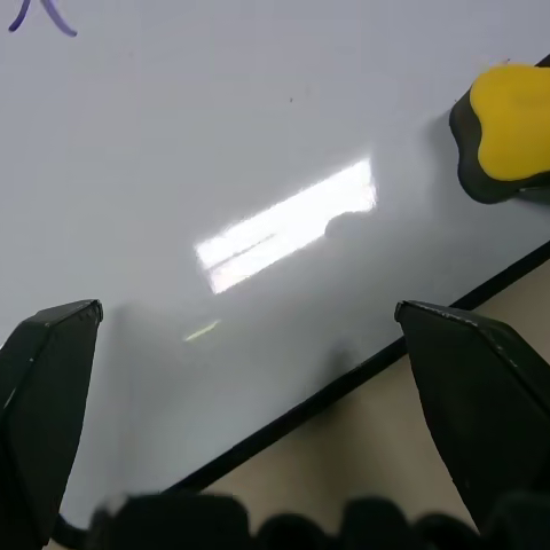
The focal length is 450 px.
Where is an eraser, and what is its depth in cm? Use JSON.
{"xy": [525, 119], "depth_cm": 11.6}
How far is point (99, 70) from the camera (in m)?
0.137
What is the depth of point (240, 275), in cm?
12.4
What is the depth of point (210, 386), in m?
0.115
